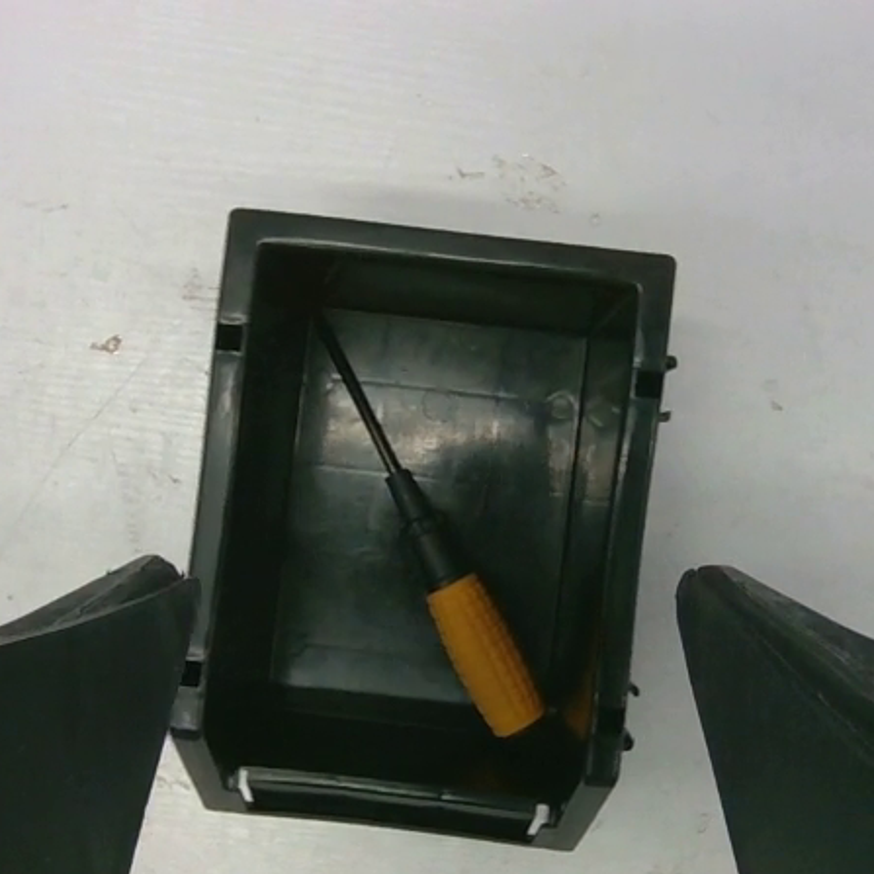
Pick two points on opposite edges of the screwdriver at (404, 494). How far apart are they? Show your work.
True size ≈ 15.6 cm
Edge pixels: (314, 315), (522, 729)
Size in the image = √((522 - 314)² + (729 - 315)²) = 463 px
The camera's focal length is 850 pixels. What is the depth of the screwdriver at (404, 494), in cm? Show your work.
Depth = focal length × true size / size in the image = 850 × 15.6 / 463 = 28.6 cm
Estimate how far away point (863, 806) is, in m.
0.085
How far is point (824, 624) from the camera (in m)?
0.108
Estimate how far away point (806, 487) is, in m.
0.301
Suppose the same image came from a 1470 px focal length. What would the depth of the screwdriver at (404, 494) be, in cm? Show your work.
Depth = focal length × true size / size in the image = 1470 × 15.6 / 463 = 49.5 cm
